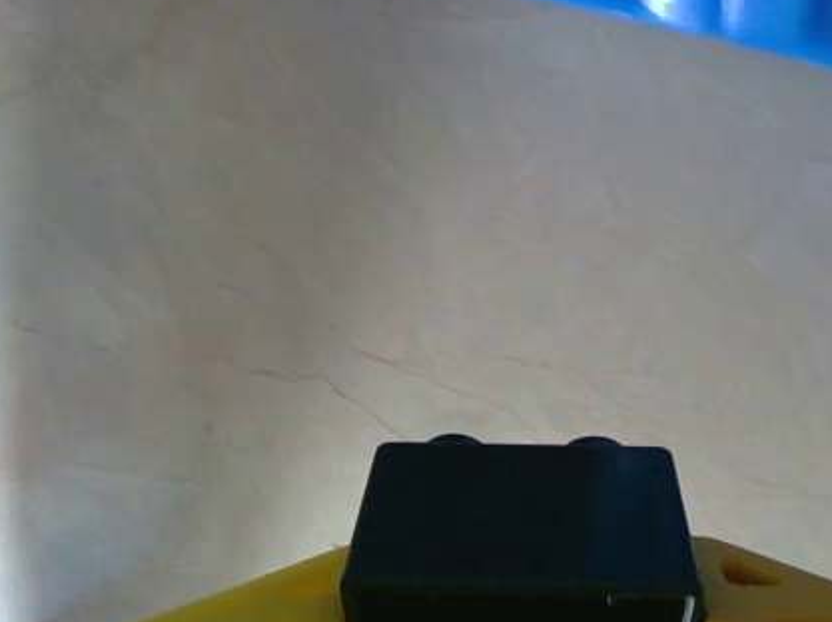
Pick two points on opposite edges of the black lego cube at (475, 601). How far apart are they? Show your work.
True span ~ 3.2 cm
Endpoints: (344, 601), (701, 601)
Apparent span = 701 - 344 = 357 px
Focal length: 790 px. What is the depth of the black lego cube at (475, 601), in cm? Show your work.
Distance = focal length * true span / apparent span = 790 * 3.2 / 357 = 7.1 cm
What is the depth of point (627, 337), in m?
0.20
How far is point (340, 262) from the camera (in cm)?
22.7
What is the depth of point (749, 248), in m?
0.18
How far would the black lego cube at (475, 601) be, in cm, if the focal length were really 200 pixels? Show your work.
Distance = focal length * true span / apparent span = 200 * 3.2 / 357 = 1.8 cm
